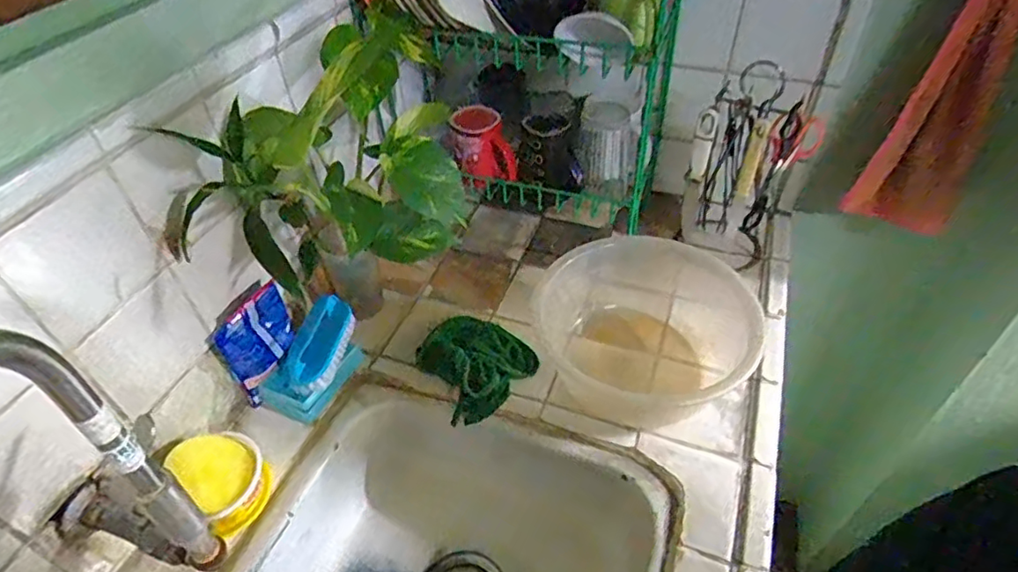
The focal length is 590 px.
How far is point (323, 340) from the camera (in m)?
0.67
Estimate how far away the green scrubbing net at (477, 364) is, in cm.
70.9
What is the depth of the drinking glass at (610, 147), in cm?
78.0
